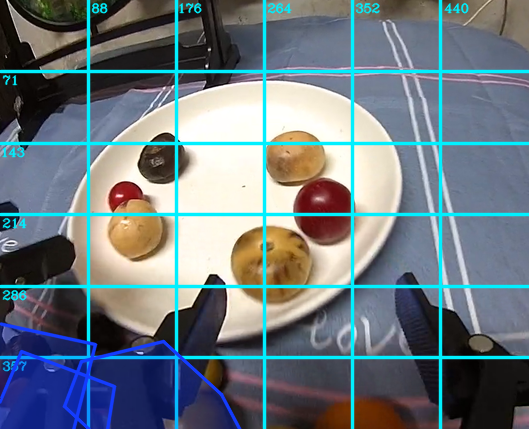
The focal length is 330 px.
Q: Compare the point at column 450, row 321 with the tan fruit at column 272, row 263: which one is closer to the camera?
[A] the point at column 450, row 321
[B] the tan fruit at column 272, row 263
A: [A]
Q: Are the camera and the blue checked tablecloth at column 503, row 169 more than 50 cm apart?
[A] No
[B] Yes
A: [A]
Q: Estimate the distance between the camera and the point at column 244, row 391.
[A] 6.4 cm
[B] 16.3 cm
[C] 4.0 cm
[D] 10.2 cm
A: [B]
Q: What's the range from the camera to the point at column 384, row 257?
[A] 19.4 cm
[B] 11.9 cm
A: [A]
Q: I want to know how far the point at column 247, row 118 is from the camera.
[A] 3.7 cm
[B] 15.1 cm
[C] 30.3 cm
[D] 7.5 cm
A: [C]
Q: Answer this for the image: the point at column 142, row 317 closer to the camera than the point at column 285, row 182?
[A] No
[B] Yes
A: [B]
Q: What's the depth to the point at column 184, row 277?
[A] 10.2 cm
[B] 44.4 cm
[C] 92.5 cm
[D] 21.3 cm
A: [D]
